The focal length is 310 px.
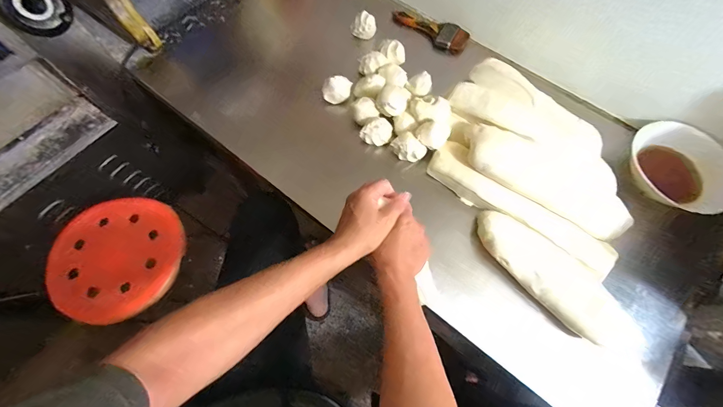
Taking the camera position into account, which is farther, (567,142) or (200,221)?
(200,221)

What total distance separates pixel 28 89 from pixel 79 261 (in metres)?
0.420

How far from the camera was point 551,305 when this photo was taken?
0.505 meters

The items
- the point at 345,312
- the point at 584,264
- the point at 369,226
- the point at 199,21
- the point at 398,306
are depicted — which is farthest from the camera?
the point at 345,312

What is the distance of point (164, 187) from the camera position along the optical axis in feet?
3.257

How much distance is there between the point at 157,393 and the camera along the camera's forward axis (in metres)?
0.293

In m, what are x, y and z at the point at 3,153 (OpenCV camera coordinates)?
(-0.816, -0.114, 0.705)

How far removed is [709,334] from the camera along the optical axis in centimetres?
52.6

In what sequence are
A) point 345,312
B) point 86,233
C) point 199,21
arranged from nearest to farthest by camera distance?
point 86,233 < point 199,21 < point 345,312

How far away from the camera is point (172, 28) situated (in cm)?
75.1

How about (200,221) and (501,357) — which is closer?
(501,357)

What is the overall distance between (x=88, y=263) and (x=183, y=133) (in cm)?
43.5

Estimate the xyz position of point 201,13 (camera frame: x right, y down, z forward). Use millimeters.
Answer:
(-420, -498, 810)

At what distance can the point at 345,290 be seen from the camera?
42.21 inches

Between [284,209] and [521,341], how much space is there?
25.29 inches

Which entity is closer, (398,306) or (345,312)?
(398,306)

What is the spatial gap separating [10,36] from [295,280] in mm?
672

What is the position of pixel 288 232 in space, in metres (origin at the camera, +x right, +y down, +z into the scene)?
(-0.159, 0.064, 0.675)

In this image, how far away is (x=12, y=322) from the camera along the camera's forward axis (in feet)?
2.331

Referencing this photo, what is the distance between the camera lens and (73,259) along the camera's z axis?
67.3cm

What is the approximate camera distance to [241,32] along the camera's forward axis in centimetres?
80.9

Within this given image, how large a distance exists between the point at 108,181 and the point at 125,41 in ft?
1.240
